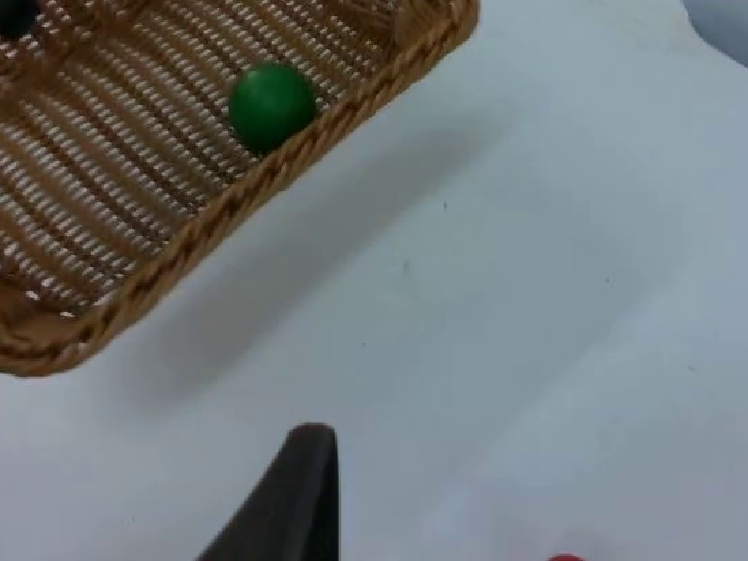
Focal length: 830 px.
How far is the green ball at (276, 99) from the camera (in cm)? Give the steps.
True size ≈ 4.6 cm
Opposite edges: (235, 130), (304, 79)
Apparent size = √((304 − 235)² + (130 − 79)²) = 86 px
Depth = focal length × true size ÷ apparent size = 830 × 4.6 ÷ 86 = 44.4 cm
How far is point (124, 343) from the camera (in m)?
0.527
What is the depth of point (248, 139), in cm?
44.3
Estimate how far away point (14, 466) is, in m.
0.481
